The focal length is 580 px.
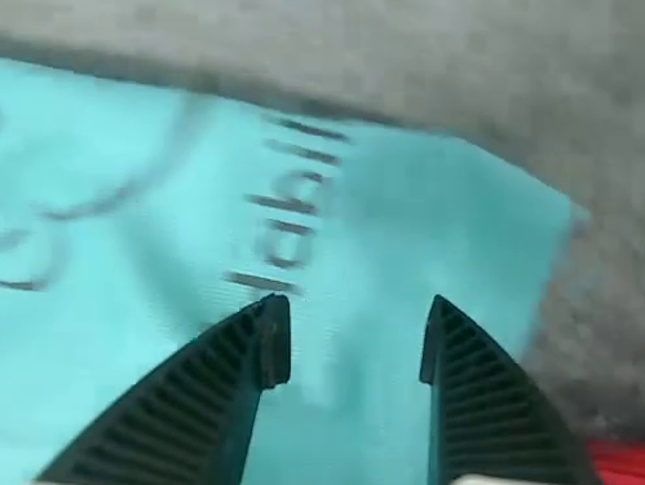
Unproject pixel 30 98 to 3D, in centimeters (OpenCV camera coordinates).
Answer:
(-7.3, -3.6, 14.7)

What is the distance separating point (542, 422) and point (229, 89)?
4.08 inches

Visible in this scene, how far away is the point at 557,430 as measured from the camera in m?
0.090

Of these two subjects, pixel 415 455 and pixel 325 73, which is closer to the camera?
pixel 325 73

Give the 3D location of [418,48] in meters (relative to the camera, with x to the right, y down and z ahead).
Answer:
(0.024, -0.049, 0.144)

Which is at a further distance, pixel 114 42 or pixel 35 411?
pixel 35 411

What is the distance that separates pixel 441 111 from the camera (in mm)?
149

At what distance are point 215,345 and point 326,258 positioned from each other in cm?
5.3

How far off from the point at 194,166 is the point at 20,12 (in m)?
0.055

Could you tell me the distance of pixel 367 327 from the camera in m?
0.166

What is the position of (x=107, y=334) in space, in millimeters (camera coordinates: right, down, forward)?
(-60, 25, 165)

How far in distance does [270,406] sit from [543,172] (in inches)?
3.96

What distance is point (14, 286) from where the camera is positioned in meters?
0.161

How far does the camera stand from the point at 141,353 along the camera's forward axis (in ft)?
0.539

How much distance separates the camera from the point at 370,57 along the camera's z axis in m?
0.144

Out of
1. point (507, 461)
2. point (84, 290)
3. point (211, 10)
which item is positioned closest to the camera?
point (507, 461)

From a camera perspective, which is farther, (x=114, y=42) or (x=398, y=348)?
(x=398, y=348)

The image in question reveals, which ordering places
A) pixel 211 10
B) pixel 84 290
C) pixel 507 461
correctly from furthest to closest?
pixel 84 290, pixel 211 10, pixel 507 461

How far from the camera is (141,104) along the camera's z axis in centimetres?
14.7

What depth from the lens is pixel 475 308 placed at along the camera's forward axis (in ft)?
0.539

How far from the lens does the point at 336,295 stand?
0.534 ft

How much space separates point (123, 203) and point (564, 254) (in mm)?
120

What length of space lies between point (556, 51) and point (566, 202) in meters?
0.040
